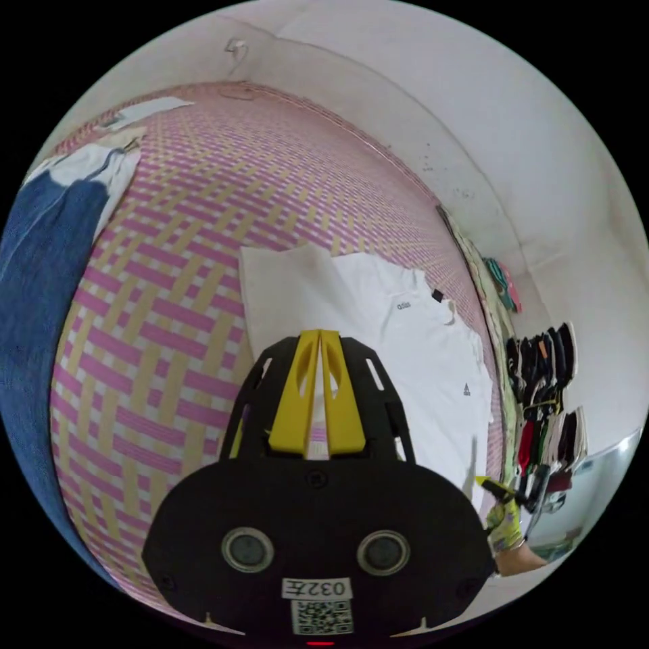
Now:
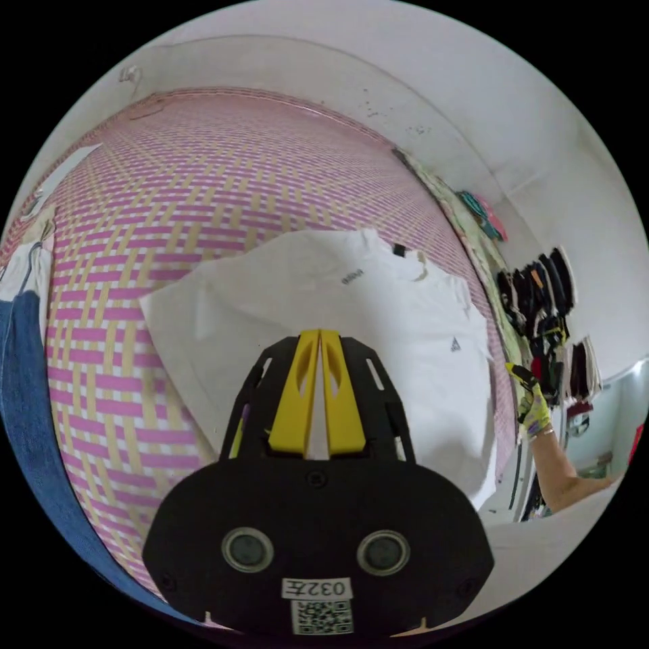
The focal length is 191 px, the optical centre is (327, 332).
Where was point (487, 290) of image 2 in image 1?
[496, 352]
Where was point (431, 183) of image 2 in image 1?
[465, 245]
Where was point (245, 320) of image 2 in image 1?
[323, 310]
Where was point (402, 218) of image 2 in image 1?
[435, 272]
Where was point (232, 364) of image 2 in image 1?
hidden
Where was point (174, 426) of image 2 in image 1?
[231, 384]
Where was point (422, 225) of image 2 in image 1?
[453, 281]
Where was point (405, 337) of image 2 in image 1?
[433, 369]
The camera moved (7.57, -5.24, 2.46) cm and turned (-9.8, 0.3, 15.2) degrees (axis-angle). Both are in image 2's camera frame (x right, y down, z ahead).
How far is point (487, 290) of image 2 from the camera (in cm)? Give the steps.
In image 1: (496, 352)
Lens distortion: too large to triangulate
Depth by eye: about 74.3 cm
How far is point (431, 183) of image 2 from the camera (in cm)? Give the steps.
In image 1: (465, 245)
Lens distortion: too large to triangulate
Depth by eye: about 98.2 cm
